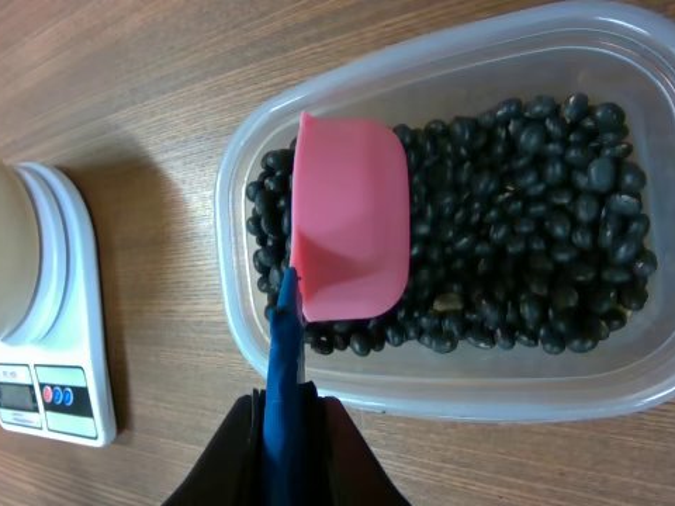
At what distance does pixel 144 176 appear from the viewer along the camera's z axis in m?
0.30

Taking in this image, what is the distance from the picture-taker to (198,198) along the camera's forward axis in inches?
11.14

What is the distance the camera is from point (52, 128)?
35.1 centimetres

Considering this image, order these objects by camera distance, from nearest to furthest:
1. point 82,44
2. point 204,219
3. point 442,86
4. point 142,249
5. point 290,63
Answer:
point 442,86
point 290,63
point 204,219
point 142,249
point 82,44

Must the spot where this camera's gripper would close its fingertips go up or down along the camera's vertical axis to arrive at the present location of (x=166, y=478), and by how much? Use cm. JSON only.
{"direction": "down", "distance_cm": 12.1}

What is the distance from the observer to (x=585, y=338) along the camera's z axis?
155 mm

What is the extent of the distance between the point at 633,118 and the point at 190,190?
23.0cm

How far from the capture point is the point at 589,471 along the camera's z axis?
19.4cm

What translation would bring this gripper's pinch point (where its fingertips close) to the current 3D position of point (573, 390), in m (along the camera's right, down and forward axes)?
(0.077, 0.004, 0.042)

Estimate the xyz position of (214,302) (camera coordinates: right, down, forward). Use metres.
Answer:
(-0.077, 0.031, 0.279)

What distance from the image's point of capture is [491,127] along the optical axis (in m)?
0.18

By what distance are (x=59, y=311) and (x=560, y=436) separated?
315 mm

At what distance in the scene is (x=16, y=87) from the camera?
1.230ft

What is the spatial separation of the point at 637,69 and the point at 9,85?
464 mm

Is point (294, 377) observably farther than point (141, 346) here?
No

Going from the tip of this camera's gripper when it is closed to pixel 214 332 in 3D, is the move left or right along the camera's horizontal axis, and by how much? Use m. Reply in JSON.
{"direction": "left", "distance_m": 0.067}

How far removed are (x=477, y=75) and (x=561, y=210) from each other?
6.1 centimetres

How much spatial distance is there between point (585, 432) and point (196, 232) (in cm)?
22.7

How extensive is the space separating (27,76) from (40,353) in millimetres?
238

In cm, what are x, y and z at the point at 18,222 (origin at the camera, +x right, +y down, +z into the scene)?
(-20.8, -2.0, 27.7)

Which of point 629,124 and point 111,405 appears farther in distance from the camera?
point 111,405

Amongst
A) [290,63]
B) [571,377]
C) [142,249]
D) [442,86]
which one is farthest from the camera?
[142,249]

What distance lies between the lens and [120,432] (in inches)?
12.72

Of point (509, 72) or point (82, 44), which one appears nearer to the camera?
point (509, 72)

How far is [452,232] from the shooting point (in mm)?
190

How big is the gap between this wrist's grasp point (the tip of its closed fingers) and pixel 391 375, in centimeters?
7.5

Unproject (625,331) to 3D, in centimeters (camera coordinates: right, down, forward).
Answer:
(9.0, 2.5, 15.3)
